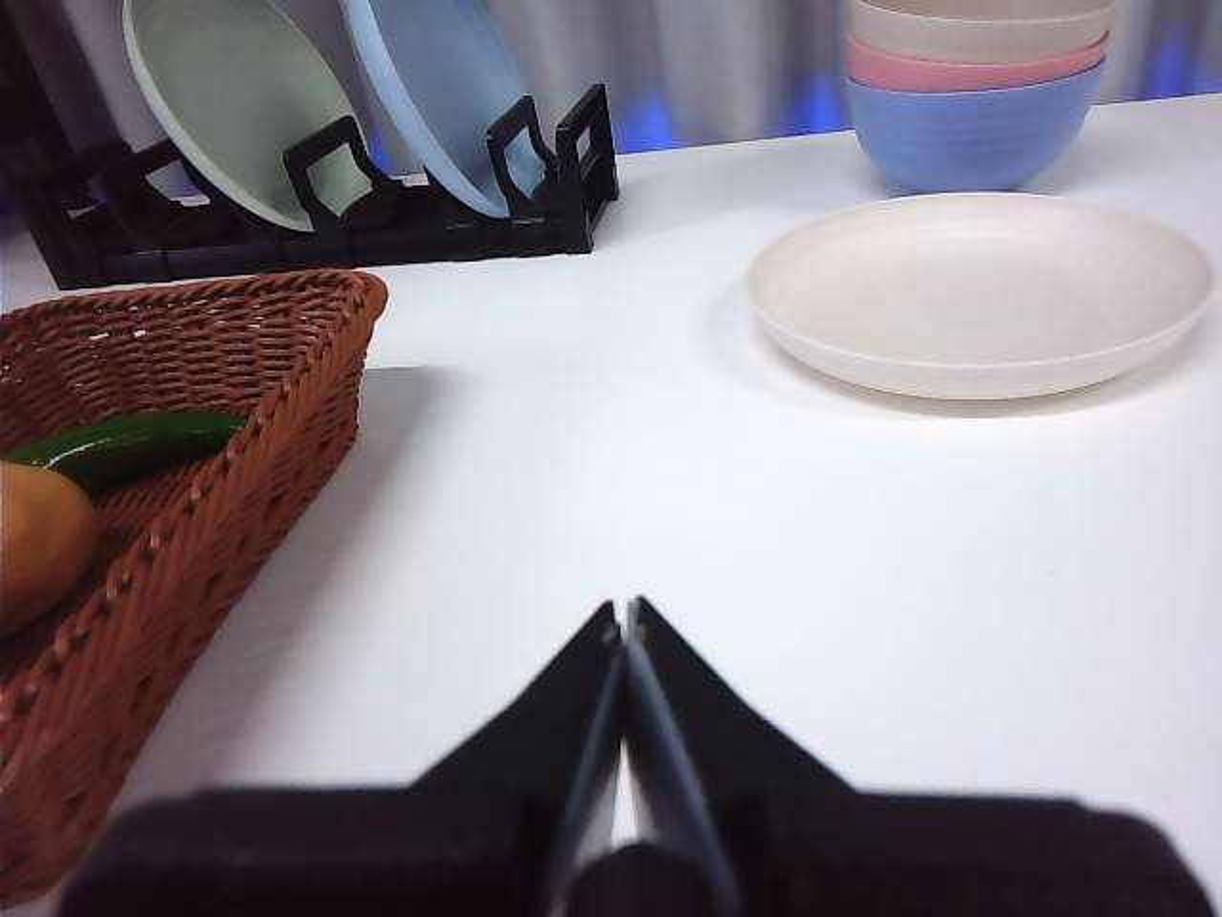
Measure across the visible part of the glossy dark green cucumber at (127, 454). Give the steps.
True span: about 2.7 cm
Edges: (117, 417), (135, 480)
Span in the image = sqrt((135 - 117)^2 + (480 - 417)^2) = 66 px
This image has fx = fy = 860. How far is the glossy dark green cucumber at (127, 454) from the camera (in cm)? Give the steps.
Distance = focal length * true span / span in the image = 860 * 2.7 / 66 = 35.2 cm
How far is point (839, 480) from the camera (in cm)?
33.4
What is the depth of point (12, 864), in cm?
20.8
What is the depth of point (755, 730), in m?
0.090
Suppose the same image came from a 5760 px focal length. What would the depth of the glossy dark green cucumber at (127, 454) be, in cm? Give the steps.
Distance = focal length * true span / span in the image = 5760 * 2.7 / 66 = 235.6 cm
